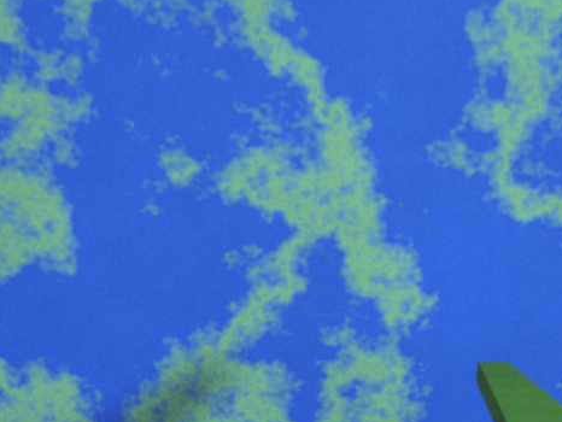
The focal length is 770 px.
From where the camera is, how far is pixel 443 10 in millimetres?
197

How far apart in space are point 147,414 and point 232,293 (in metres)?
0.049

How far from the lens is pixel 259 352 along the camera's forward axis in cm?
23.0

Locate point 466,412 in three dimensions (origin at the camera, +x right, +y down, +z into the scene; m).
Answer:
(0.057, 0.062, 0.236)

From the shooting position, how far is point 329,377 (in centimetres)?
23.3

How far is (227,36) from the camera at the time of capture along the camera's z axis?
0.200 m

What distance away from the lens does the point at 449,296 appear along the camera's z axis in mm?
224

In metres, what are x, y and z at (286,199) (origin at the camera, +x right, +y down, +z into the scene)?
(0.002, -0.003, 0.214)

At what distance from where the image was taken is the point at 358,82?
8.02 inches

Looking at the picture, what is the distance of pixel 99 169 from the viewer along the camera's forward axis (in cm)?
21.2

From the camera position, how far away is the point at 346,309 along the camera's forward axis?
0.739 feet

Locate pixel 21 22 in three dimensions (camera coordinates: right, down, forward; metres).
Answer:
(-0.067, -0.049, 0.199)

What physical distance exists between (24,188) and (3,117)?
0.067ft

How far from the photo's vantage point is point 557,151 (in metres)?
0.209
